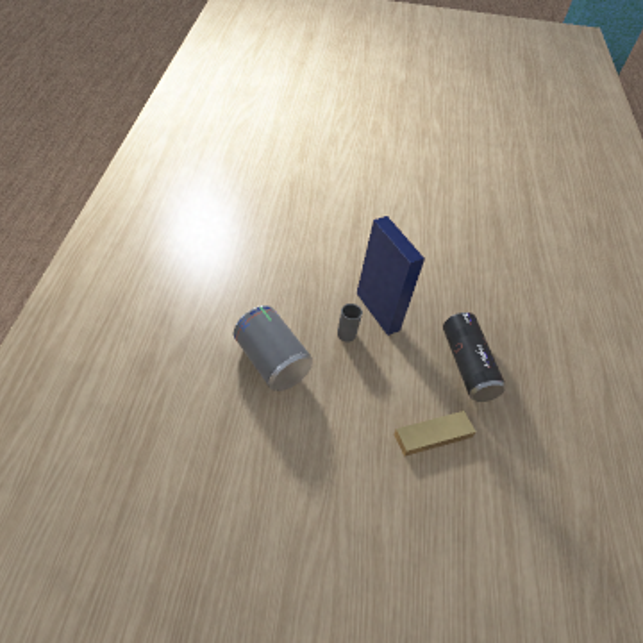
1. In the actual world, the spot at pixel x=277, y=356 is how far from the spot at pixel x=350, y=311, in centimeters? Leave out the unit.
16.4
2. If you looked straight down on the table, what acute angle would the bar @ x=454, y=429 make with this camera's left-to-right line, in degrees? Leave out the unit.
20
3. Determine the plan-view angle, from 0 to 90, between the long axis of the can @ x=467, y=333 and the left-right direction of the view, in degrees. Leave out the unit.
80
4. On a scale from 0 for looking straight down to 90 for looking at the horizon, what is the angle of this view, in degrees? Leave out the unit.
40
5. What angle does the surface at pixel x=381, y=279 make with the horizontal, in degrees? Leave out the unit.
90
